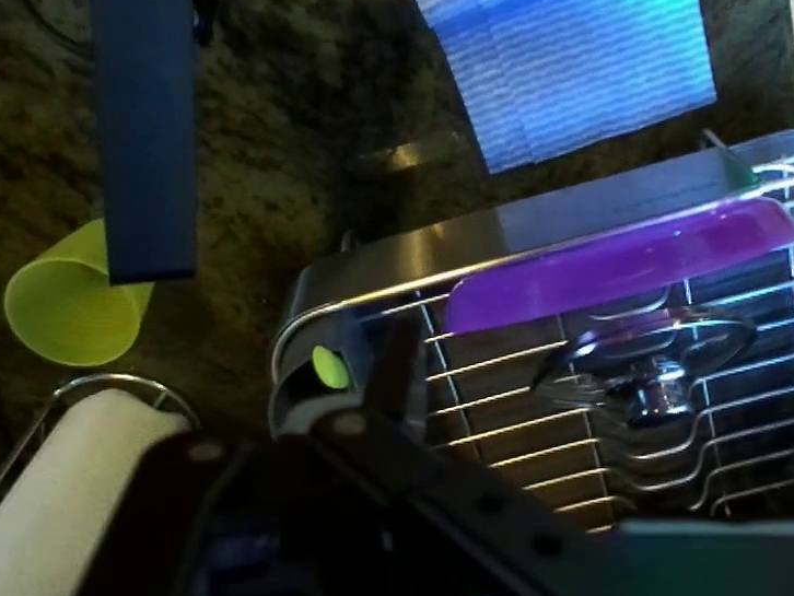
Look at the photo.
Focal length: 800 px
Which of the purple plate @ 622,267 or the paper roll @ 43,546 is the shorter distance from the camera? the purple plate
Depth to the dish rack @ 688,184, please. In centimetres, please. 46.0 cm
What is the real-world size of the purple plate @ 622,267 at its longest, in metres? 0.163 m
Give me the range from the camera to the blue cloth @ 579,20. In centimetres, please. 49.6 cm
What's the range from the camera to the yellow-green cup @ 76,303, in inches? 19.6 in
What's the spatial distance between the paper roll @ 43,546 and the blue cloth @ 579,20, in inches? 17.6 in
